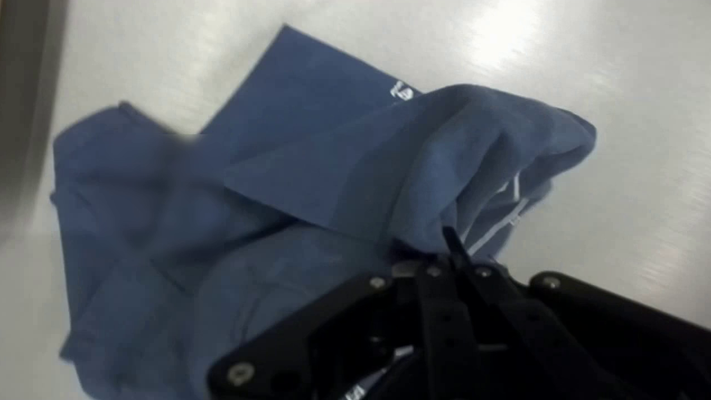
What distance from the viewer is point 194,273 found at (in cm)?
27.2

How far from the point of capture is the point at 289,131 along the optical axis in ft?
0.898

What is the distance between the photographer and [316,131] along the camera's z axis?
0.902 feet

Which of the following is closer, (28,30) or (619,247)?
(28,30)

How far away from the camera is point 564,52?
0.943ft

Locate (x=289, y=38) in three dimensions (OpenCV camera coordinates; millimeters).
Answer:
(-43, -105, 267)

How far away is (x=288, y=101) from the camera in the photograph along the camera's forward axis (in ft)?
0.894

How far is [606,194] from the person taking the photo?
1.016 ft

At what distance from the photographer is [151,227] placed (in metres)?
0.270

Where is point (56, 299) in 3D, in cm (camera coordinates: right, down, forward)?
(-20.8, 6.9, 28.6)

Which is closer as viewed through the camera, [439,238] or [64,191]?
[439,238]

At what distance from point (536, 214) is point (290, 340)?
0.261 metres

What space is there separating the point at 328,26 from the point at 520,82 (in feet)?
0.453

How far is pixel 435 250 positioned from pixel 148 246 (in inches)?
8.25

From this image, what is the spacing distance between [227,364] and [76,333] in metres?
0.254

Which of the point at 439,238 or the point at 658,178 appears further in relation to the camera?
the point at 658,178

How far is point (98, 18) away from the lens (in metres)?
0.259
